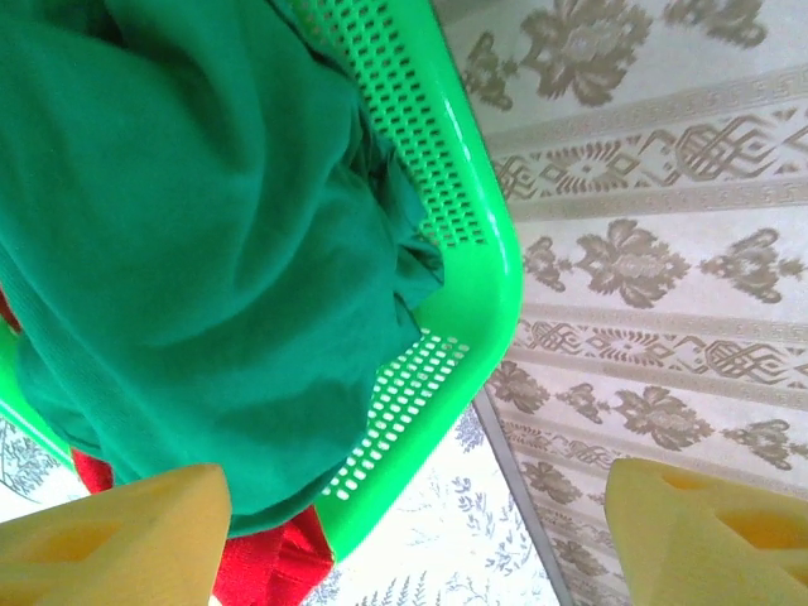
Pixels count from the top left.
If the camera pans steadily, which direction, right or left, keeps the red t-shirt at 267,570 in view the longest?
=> Left
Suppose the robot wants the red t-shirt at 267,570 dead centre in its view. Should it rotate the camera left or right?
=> Left
